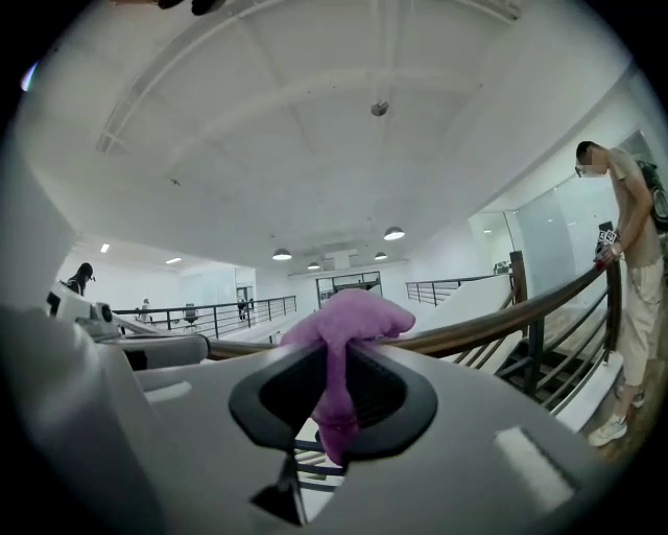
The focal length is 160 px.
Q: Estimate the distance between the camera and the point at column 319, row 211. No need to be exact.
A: 4.5 metres
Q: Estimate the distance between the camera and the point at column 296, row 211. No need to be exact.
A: 4.4 metres
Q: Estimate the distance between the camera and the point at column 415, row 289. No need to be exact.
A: 6.1 metres
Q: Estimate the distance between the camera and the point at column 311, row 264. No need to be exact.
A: 6.5 metres
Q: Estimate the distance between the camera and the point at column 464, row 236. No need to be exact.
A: 2.9 metres
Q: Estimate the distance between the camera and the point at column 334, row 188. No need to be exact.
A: 3.6 metres
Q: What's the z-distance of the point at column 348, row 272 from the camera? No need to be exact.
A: 7.8 metres
